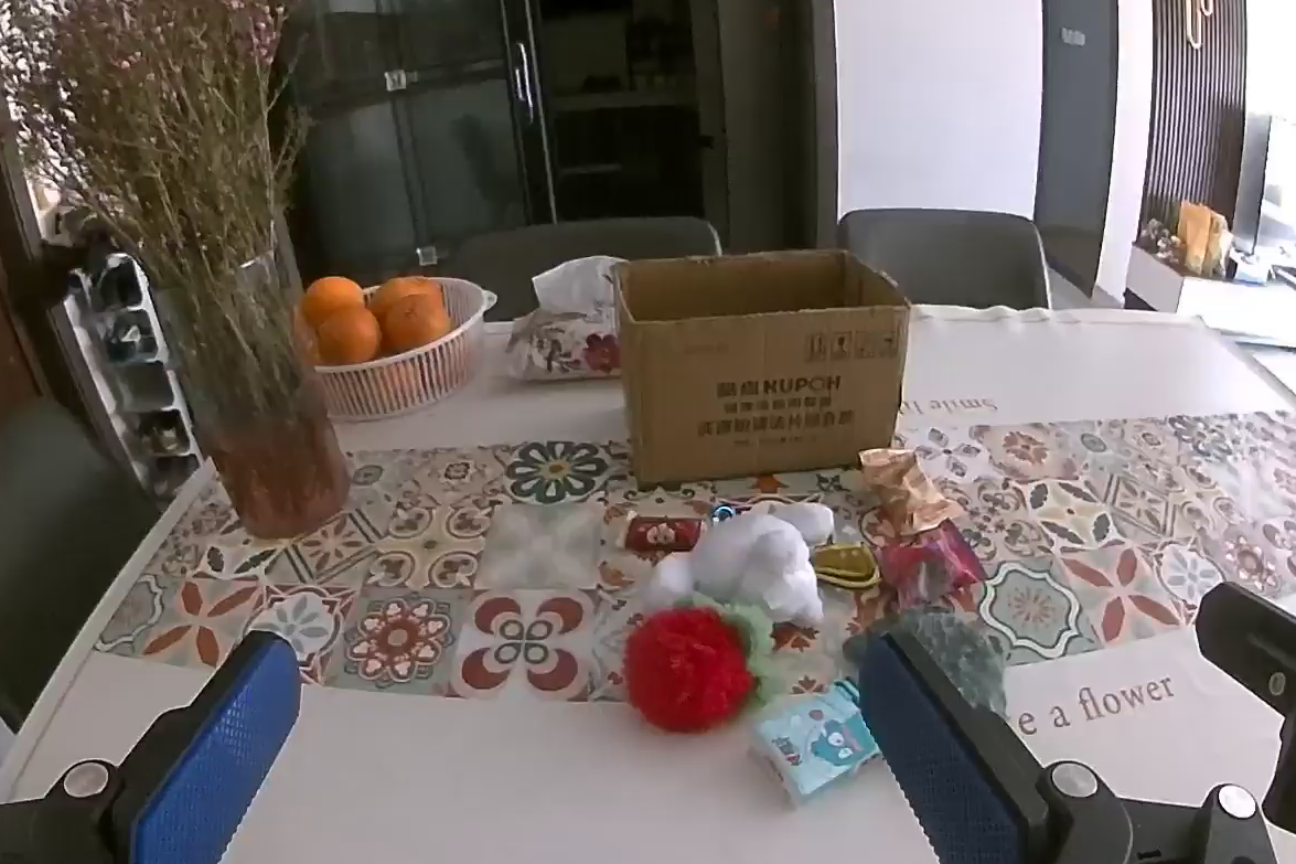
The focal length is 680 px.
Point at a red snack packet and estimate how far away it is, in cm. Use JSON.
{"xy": [932, 563], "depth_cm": 43.0}
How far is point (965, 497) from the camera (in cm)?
51.6
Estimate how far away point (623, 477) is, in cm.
59.5
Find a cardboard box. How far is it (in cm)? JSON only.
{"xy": [767, 359], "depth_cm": 50.6}
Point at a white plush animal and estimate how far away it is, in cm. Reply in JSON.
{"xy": [749, 558], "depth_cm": 42.2}
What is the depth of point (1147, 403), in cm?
59.2
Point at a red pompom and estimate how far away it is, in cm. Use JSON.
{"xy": [687, 678], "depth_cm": 35.4}
